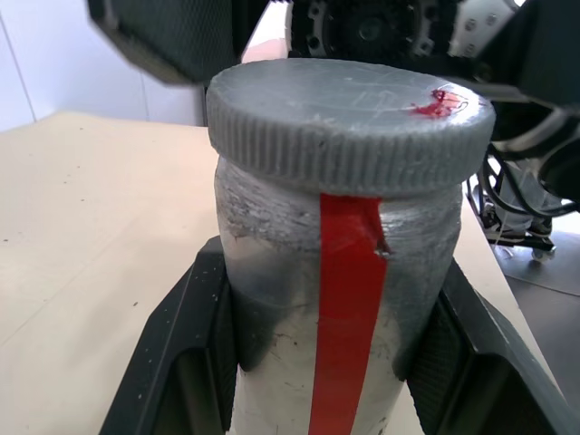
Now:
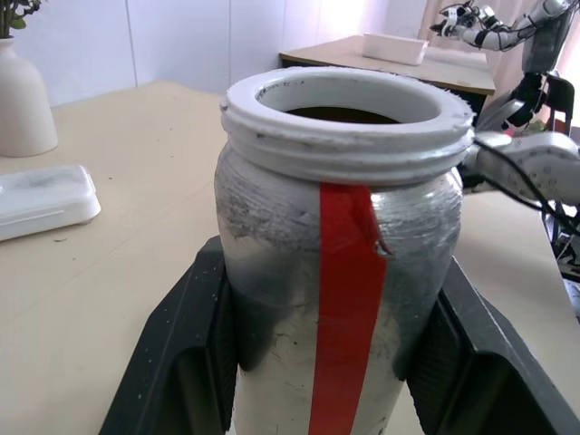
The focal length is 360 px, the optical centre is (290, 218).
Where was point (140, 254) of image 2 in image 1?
[33, 324]
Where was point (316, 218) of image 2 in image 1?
moved
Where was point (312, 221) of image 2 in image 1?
moved
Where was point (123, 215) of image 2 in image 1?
[11, 279]
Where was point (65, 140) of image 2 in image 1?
out of view
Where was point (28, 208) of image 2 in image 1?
out of view
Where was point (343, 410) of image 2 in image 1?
on the gripper
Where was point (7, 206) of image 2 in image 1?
out of view
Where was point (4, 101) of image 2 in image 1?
out of view
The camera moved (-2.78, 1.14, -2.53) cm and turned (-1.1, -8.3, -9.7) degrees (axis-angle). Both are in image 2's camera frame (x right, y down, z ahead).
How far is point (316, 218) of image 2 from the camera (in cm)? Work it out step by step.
Same point in image 1: it moved, so can't triangulate
Estimated depth ≈ 5.4 cm
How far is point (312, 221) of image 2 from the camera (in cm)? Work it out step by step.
Same point in image 1: it moved, so can't triangulate
Estimated depth ≈ 5.4 cm
